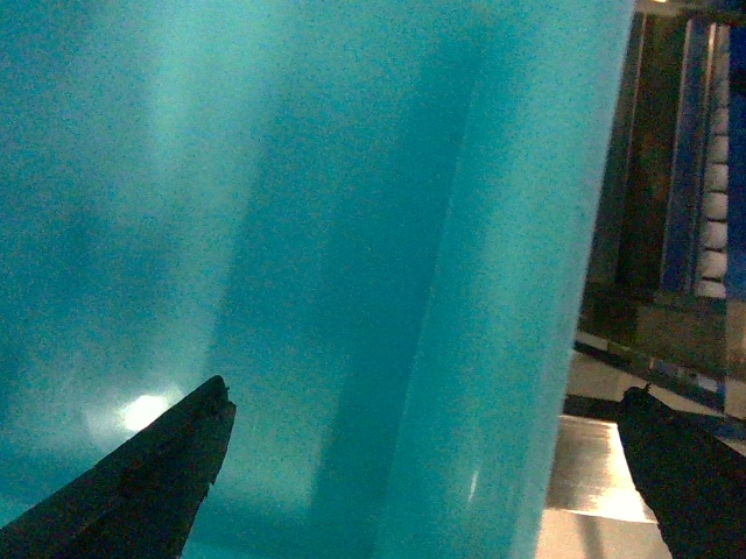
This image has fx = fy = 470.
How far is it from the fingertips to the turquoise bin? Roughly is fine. ~9 cm.
